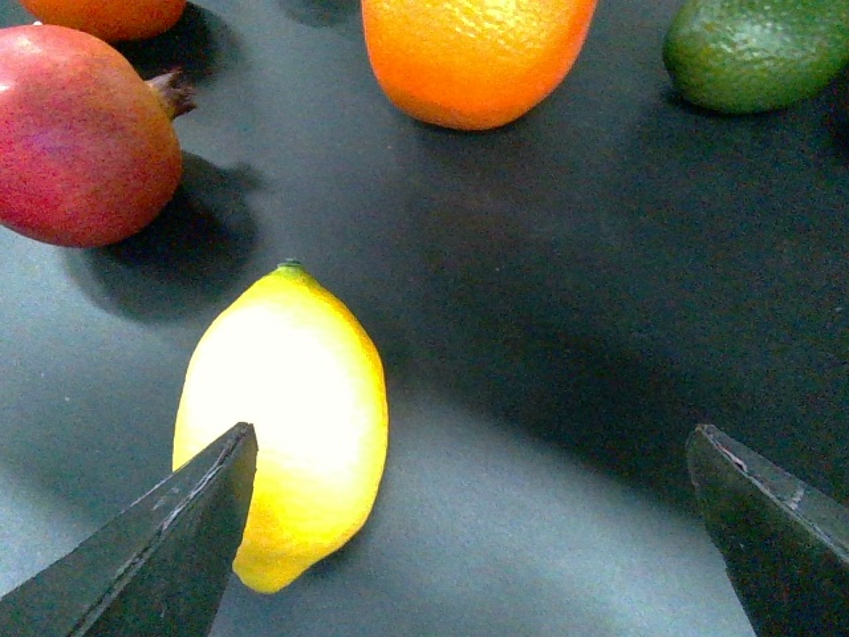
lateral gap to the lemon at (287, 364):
0.04 m left
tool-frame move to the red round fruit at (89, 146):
0.12 m left, 0.03 m up, 0.11 m forward
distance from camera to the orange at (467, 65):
0.19 m
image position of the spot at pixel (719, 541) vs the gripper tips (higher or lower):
lower
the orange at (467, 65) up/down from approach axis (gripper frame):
0.06 m up
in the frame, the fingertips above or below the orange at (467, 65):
below
